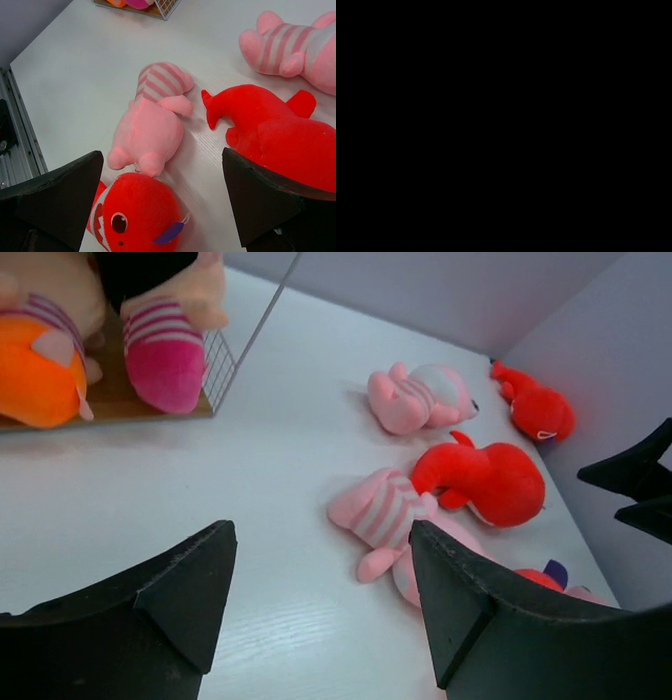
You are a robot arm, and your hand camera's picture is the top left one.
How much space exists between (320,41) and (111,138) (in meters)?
0.36

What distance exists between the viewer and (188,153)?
0.34 meters

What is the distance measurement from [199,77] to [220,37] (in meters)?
0.09

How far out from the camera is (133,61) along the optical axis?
1.543 ft

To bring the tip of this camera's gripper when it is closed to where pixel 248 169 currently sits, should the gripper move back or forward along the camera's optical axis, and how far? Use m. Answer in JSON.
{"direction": "back", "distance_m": 0.048}

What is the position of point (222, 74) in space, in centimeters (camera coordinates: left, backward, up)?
(-9.6, -36.7, 9.3)

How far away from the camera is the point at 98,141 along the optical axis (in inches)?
16.64

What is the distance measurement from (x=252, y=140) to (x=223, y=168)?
0.09 m

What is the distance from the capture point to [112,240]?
24.1 cm

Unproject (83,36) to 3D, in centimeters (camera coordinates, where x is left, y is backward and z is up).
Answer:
(24.7, -59.2, 26.2)

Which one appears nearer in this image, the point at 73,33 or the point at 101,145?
the point at 101,145

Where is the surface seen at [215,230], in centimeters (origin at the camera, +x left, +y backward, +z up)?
(-6.3, -28.1, -14.1)

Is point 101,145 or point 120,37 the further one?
point 120,37

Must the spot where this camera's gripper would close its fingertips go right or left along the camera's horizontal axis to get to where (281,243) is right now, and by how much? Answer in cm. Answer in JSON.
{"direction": "right", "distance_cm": 4.5}

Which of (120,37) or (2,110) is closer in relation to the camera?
(120,37)

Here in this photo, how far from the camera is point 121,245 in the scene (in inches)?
9.29

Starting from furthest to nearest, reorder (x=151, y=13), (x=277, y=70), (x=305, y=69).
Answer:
1. (x=151, y=13)
2. (x=277, y=70)
3. (x=305, y=69)

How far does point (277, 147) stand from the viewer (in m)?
0.20

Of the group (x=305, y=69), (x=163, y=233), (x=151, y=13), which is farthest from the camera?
(x=151, y=13)

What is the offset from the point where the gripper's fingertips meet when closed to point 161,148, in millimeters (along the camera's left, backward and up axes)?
(5, -144, -10)

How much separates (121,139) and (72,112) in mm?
244

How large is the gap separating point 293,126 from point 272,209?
16.1 centimetres

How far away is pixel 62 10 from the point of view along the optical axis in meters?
0.72

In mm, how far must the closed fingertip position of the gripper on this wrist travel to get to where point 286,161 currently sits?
121

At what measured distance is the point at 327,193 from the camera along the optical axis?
0.231 ft

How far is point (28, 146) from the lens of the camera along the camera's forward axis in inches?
20.14

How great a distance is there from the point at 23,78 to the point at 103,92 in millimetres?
357
